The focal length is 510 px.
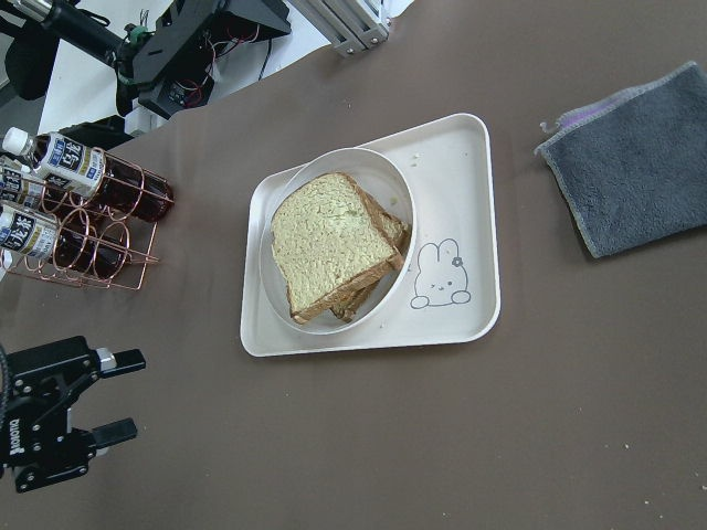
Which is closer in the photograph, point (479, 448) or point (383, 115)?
point (479, 448)

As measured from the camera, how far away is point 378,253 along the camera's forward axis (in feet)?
1.513

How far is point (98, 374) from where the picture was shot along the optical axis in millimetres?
449

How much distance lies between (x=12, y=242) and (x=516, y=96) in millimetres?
634

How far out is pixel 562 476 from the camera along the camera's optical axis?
0.376m

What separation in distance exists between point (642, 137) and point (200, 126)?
0.600 m

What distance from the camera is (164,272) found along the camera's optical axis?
732 millimetres

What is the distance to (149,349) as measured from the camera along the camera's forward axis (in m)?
0.705

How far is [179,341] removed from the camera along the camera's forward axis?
2.207ft

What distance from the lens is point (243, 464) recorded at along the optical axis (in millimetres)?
556

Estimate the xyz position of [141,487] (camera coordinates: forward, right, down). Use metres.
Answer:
(0.642, -0.268, 0.283)

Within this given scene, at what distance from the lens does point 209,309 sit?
654 millimetres

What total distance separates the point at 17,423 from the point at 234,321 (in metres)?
0.253

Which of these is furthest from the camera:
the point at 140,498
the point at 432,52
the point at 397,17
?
the point at 140,498

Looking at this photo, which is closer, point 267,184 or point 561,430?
point 561,430

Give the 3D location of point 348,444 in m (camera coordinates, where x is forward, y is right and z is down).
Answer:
(0.487, -0.006, 0.173)

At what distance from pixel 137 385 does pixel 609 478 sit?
1.928 feet

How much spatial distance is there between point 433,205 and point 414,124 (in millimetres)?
100

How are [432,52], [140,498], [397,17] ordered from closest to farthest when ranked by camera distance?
1. [432,52]
2. [397,17]
3. [140,498]

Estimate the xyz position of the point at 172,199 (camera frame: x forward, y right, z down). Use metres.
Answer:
(0.758, -0.270, -0.095)

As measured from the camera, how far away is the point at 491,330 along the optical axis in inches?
17.08

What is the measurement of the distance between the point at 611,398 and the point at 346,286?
23.0 cm

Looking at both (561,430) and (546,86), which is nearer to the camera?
(561,430)
